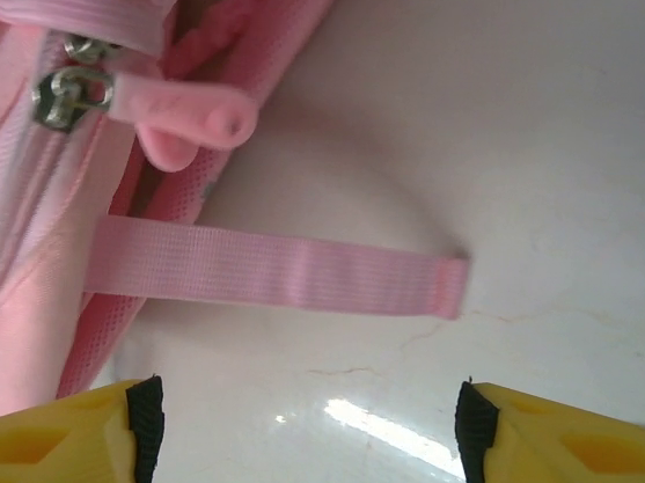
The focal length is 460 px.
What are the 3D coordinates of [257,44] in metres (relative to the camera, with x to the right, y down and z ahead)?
(-0.027, -0.082, 0.188)

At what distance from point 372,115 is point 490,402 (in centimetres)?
15.6

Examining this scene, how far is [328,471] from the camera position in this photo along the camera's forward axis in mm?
227

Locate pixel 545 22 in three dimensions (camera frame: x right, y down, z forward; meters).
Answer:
(0.082, -0.080, 0.168)

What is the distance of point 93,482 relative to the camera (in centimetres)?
6.5

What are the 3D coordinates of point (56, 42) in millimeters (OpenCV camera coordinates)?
(-69, -52, 114)

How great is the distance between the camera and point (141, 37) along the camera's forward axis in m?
0.120

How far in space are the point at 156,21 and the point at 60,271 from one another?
0.258ft

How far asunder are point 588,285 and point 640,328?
20 millimetres

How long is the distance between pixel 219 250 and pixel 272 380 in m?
0.120

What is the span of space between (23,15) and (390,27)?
0.147m

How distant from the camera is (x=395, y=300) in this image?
17.6cm

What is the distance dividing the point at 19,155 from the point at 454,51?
0.533 feet

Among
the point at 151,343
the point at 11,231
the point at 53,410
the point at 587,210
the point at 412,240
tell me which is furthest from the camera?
the point at 151,343

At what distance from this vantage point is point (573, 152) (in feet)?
0.537

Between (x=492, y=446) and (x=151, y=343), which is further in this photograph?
(x=151, y=343)

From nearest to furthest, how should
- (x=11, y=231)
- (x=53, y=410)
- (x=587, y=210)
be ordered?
(x=53, y=410) < (x=11, y=231) < (x=587, y=210)

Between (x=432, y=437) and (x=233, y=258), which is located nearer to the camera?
(x=233, y=258)

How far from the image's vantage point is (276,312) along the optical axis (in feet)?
0.809

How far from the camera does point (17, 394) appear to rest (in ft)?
0.463

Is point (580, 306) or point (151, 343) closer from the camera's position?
point (580, 306)

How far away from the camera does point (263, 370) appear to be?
25.2cm

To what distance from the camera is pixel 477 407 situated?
8.5 cm
